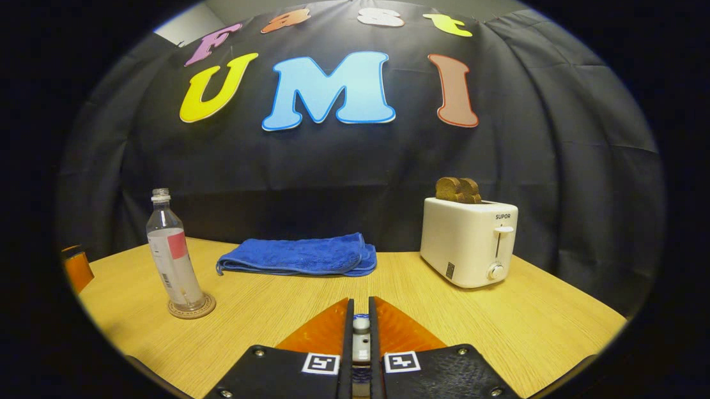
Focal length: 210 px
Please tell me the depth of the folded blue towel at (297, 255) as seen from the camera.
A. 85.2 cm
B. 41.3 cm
B. 41.3 cm
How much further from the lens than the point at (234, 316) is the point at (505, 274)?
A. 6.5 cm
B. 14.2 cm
A. 6.5 cm
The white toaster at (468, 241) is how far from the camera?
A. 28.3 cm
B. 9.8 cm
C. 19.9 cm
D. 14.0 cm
A. 28.3 cm
